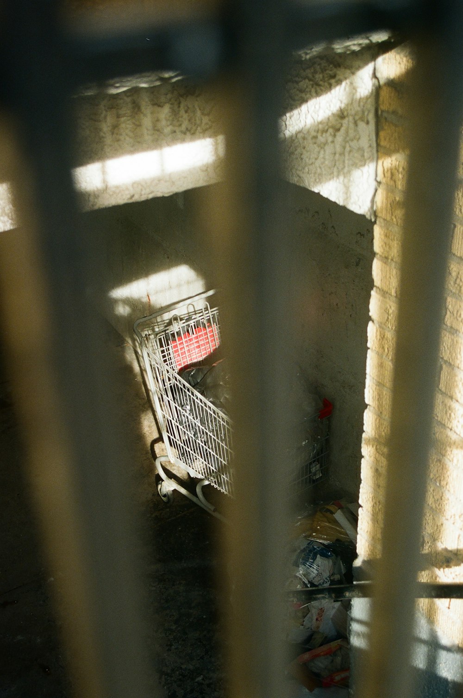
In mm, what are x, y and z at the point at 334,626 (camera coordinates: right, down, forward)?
(360, 974, 2354)

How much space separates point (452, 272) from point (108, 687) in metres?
0.77

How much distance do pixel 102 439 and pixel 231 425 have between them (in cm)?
15

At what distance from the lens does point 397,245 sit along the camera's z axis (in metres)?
0.78

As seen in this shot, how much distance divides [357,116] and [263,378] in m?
0.45

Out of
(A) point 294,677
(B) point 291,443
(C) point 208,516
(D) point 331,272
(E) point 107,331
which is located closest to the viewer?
(E) point 107,331

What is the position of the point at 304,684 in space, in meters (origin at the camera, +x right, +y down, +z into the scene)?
(0.24, 1.10, 2.19)

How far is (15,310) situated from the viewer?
39cm

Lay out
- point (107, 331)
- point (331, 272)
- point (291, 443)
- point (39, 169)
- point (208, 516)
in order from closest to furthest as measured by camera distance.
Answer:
point (39, 169)
point (107, 331)
point (291, 443)
point (331, 272)
point (208, 516)

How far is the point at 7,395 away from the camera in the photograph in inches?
147

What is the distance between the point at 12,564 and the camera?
3.04 metres

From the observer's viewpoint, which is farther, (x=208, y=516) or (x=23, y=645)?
(x=208, y=516)

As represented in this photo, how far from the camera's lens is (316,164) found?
0.67 metres

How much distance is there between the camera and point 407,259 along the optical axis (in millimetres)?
616

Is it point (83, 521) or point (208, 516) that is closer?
point (83, 521)

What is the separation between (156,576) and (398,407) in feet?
7.86

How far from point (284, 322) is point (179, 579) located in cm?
258

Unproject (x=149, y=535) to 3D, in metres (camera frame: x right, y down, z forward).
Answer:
(-0.38, 0.86, 3.10)

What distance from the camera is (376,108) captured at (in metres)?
0.79

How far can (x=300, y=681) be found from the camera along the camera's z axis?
218cm

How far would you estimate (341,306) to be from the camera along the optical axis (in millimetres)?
2648

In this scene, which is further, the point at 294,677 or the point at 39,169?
the point at 294,677

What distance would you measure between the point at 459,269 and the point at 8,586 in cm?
261
